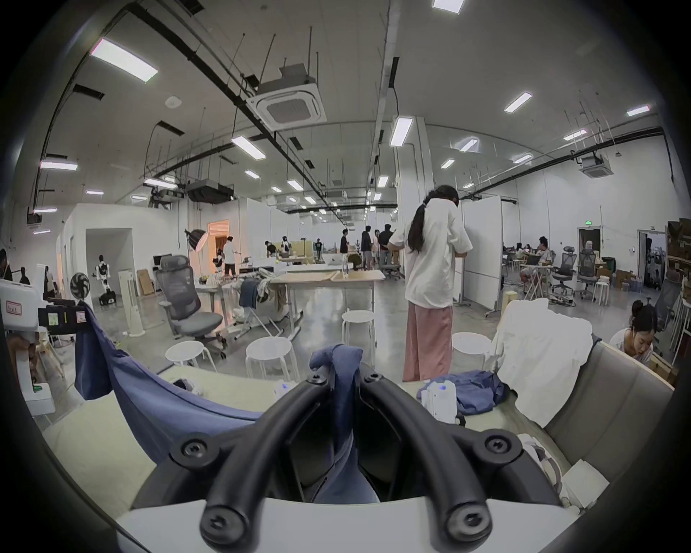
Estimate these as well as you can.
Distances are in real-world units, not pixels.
| straight-line distance the spot at pixel (x=470, y=166) to the spot at pixel (x=188, y=143) | 9.81 metres |
| viewer distance to the spot at pixel (x=311, y=407) | 0.07 metres |
| 3D dist the spot at pixel (x=207, y=341) to the spot at pixel (x=200, y=327) | 0.55 metres |
| more remote of the spot at pixel (x=454, y=154) and the spot at pixel (x=341, y=159) | the spot at pixel (x=341, y=159) |
